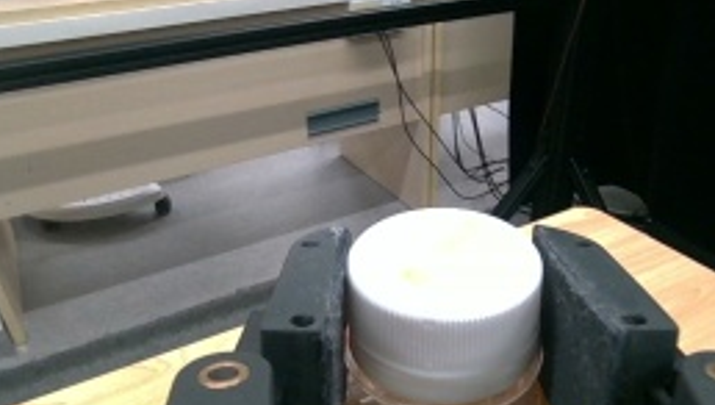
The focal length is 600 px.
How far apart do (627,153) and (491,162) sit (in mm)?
485

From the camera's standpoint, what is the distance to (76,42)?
122.8 cm

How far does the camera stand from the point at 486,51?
5.768 feet

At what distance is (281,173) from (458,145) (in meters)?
0.669

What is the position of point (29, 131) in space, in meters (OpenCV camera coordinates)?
(-0.688, -0.146, 1.293)

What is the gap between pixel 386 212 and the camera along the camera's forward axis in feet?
6.362

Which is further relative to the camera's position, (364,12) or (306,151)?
(306,151)

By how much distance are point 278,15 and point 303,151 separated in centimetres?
99.6

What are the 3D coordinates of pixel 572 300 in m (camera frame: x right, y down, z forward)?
(0.029, 0.013, 0.079)

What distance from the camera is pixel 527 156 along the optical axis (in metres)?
1.597

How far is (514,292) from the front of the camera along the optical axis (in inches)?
3.22

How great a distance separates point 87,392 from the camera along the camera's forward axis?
18.80 inches

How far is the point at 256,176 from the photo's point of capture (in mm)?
2207

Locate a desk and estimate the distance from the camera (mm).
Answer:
[134,90], 1359 mm

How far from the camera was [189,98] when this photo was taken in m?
1.423

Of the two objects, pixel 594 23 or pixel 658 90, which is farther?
pixel 658 90

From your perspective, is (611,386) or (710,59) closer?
(611,386)

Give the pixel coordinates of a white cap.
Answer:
(447,298)

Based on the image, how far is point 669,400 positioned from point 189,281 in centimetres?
166.5
